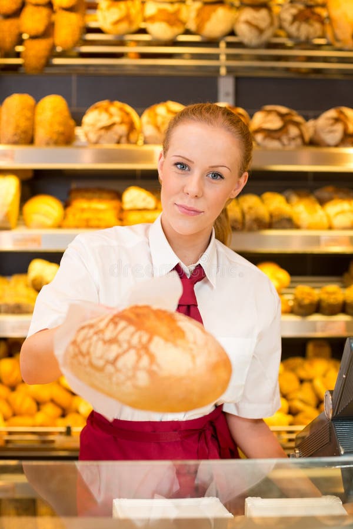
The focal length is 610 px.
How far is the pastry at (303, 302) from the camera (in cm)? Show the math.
Endpoints: (305, 285), (305, 316)
Physical size ≈ 12.6 cm
Size in pixels = 316 − 285 = 31 px
Distance = focal length × physical size ÷ size in pixels = 610 × 12.6 ÷ 31 = 247.9 cm
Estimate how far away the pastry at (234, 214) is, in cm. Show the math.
Endpoints: (233, 199), (239, 230)
Physical size ≈ 12.8 cm
Size in pixels = √((239 − 233)² + (230 − 199)²) = 32 px
Distance = focal length × physical size ÷ size in pixels = 610 × 12.8 ÷ 32 = 244.0 cm
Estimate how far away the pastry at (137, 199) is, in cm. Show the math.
Endpoints: (121, 199), (157, 199)
Physical size ≈ 14.7 cm
Size in pixels = 157 − 121 = 36 px
Distance = focal length × physical size ÷ size in pixels = 610 × 14.7 ÷ 36 = 249.1 cm
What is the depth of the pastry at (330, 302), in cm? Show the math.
Endpoints: (331, 284), (331, 315)
Physical size ≈ 12.7 cm
Size in pixels = 315 − 284 = 31 px
Distance = focal length × physical size ÷ size in pixels = 610 × 12.7 ÷ 31 = 249.9 cm
